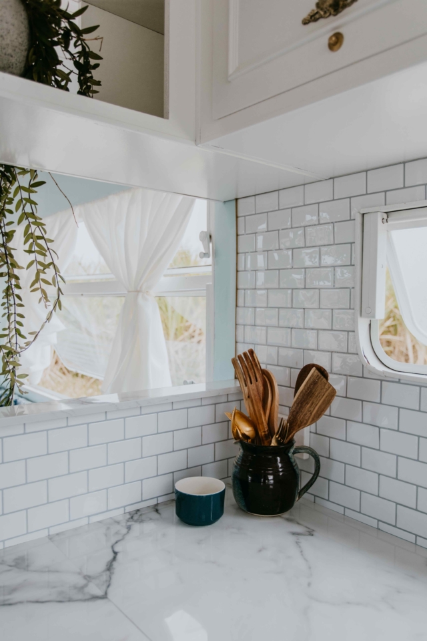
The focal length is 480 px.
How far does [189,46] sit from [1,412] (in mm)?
835

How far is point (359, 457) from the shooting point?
116cm

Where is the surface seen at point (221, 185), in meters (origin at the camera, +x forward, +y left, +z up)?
(1.31, -0.02, 0.37)

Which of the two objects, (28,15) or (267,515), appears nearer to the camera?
(28,15)

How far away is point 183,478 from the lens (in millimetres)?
1243

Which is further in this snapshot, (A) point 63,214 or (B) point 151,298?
(A) point 63,214

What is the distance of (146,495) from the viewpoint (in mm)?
1200

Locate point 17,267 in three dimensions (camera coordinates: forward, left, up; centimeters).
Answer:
(117, 48, 13)

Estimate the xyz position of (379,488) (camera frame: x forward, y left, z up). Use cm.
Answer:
(112, -39, -39)

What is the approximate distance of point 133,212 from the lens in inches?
92.2

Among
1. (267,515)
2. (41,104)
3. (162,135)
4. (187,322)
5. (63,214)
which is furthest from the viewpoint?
(63,214)

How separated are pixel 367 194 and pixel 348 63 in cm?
50

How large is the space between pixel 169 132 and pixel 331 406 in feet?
2.50

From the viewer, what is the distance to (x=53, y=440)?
1.05 meters

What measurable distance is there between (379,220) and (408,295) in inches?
8.3

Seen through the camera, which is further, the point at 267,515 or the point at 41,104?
the point at 267,515

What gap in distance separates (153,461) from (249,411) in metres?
0.27

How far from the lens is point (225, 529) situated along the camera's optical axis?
1.09 m

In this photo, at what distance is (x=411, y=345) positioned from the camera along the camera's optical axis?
4.71 feet

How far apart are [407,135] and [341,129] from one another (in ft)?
0.44

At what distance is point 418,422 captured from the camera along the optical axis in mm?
1037

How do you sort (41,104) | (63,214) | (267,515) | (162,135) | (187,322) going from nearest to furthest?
(41,104)
(162,135)
(267,515)
(187,322)
(63,214)

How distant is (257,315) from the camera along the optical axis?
1444 millimetres
